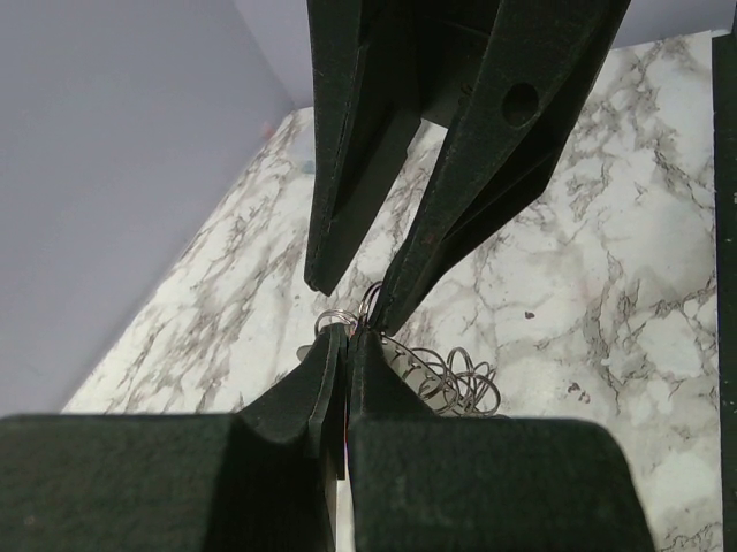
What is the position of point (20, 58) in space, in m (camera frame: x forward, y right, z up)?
(0.547, -0.431, 0.274)

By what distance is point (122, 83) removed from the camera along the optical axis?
65.3 cm

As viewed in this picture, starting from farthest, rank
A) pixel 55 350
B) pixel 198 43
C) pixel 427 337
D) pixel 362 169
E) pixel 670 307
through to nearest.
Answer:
pixel 198 43
pixel 55 350
pixel 427 337
pixel 670 307
pixel 362 169

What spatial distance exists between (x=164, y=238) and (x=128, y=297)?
109mm

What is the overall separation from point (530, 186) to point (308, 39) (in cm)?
80.5

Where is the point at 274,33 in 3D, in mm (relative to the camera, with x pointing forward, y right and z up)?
(833, -182, 462)

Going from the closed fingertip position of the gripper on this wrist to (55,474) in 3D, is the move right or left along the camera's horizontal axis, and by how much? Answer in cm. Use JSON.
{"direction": "left", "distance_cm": 1.6}

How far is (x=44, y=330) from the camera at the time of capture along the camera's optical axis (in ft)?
1.934

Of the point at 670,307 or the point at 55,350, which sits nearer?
the point at 670,307

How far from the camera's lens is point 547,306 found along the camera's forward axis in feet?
1.340

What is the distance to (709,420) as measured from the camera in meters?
0.304

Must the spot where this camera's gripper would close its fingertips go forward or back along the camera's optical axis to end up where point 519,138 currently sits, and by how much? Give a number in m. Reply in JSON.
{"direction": "back", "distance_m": 0.047}

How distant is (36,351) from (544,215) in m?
0.650

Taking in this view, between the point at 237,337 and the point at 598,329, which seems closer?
the point at 598,329

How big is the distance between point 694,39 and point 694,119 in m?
0.166

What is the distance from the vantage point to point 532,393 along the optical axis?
1.195 ft

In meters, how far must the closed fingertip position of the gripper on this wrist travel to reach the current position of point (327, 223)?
0.039

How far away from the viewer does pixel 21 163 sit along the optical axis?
1.819 feet

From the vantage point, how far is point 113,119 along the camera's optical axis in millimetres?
646

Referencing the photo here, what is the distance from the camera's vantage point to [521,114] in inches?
4.01

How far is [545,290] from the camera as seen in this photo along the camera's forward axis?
42.0 centimetres

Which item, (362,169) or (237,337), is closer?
(362,169)

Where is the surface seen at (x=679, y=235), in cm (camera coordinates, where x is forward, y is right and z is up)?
(39.9, 27.5, 4.2)

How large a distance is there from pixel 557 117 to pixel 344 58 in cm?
6.0

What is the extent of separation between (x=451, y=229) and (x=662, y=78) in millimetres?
567

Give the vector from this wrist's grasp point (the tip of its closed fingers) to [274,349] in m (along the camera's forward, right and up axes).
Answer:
(0.363, -0.104, -0.058)

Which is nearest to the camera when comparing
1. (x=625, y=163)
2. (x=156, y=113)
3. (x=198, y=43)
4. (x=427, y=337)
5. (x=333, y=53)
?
(x=333, y=53)
